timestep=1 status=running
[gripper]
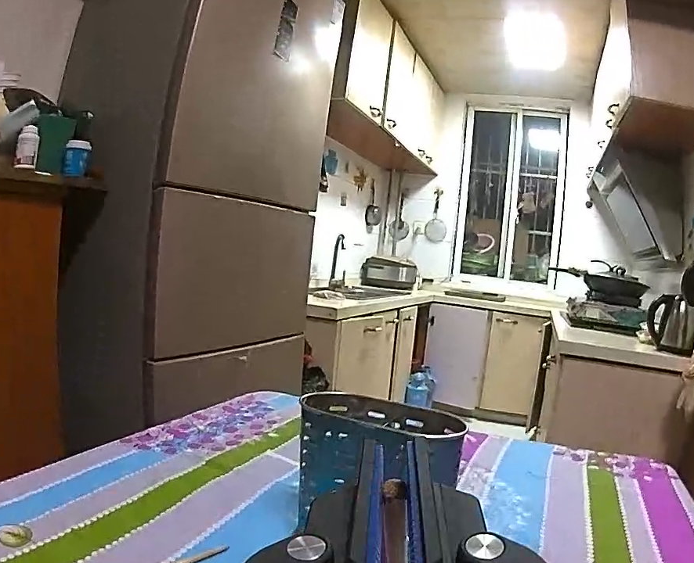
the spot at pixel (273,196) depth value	1.18 meters.
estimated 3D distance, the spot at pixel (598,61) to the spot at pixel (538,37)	0.44 meters.
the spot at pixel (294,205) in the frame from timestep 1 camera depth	1.27 meters.
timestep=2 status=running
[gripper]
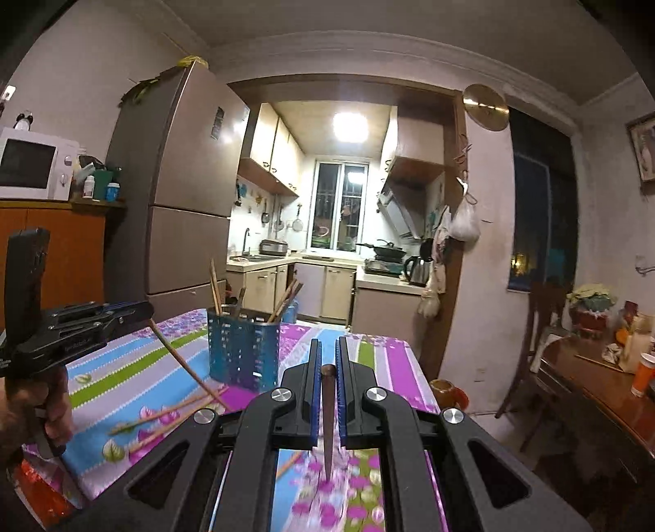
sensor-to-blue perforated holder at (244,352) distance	0.42 meters.
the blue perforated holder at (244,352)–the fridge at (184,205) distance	0.82 meters.
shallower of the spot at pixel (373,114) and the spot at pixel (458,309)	The spot at pixel (458,309).
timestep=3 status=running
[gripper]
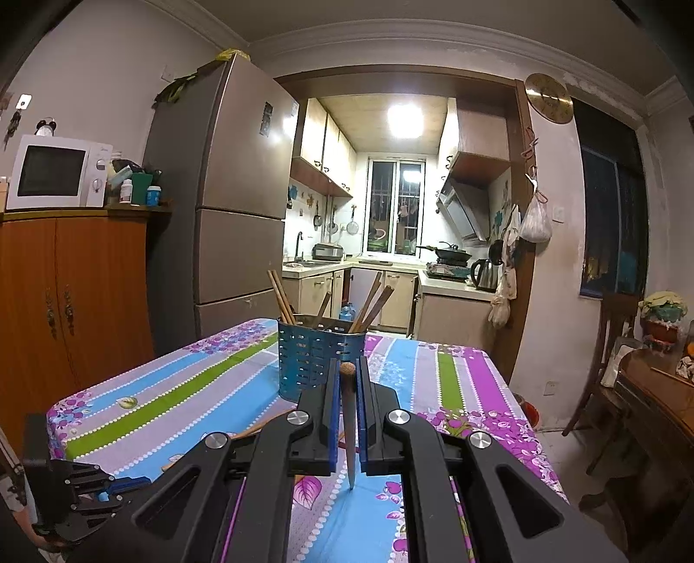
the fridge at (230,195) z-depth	0.91 meters.
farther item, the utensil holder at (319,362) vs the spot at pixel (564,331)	The spot at pixel (564,331).
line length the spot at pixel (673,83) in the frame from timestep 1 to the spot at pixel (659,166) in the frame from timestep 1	0.65 meters.
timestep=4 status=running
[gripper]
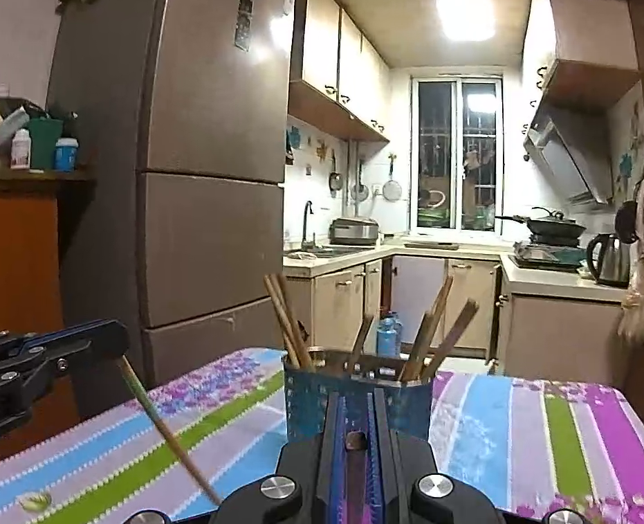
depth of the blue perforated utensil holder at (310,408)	0.39 meters.
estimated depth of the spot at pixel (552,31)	1.34 meters.
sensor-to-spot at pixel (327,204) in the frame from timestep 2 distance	3.58 meters.
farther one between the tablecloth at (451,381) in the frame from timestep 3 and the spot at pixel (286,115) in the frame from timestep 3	The spot at pixel (286,115) in the frame from timestep 3.
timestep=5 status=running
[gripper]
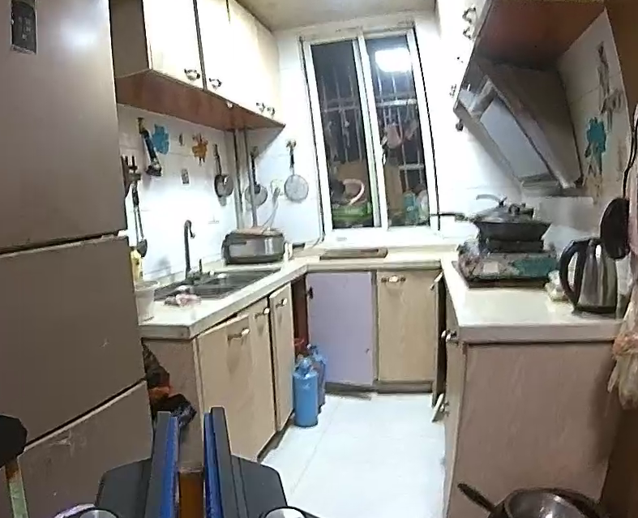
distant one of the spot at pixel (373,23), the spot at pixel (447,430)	The spot at pixel (373,23).
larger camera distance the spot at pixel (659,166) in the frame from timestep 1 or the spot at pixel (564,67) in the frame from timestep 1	The spot at pixel (564,67) in the frame from timestep 1.
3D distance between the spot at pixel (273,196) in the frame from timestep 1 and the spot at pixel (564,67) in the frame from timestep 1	2.38 meters.
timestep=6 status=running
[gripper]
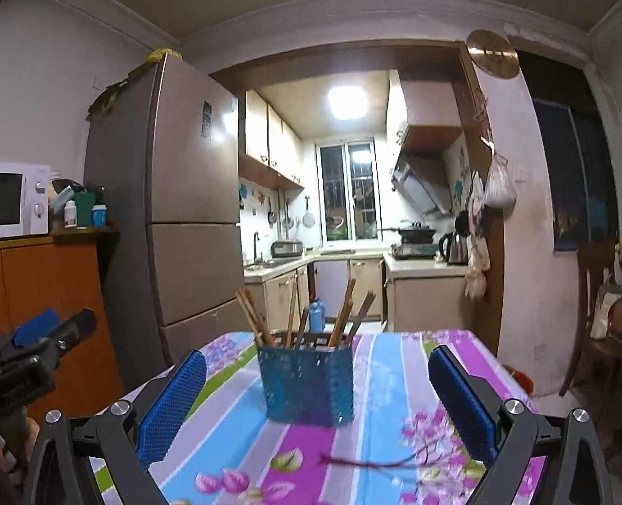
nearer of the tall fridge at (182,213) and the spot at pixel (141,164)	The spot at pixel (141,164).
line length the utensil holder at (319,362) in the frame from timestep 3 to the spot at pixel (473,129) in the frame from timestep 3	1.71 meters.
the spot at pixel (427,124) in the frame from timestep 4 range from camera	3.44 meters.
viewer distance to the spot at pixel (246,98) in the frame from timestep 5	2.52 meters.
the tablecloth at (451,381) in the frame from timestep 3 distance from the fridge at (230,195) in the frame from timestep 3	0.96 meters.
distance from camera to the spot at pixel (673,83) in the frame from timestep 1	1.29 meters.
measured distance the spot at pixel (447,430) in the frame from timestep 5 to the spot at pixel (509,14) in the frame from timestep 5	1.48 meters.
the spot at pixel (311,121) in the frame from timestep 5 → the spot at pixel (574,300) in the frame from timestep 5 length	2.28 meters.
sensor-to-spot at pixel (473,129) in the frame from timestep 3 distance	1.33 meters.
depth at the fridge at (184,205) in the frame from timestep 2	0.93 meters.
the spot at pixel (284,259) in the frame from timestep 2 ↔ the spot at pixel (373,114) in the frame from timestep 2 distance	1.83 meters.
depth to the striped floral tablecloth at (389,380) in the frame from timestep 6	0.49 meters.
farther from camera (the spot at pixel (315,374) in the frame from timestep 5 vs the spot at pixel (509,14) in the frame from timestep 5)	The spot at pixel (315,374) in the frame from timestep 5.
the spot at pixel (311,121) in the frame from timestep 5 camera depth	3.25 meters.
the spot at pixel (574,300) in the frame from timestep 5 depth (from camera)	1.37 meters.
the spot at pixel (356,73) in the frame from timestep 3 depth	1.18 meters.
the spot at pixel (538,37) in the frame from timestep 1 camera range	2.31 meters.
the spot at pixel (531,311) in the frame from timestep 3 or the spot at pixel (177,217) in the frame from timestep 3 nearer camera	The spot at pixel (177,217) in the frame from timestep 3.
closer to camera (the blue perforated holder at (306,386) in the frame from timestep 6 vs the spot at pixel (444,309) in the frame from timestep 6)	The blue perforated holder at (306,386) in the frame from timestep 6.
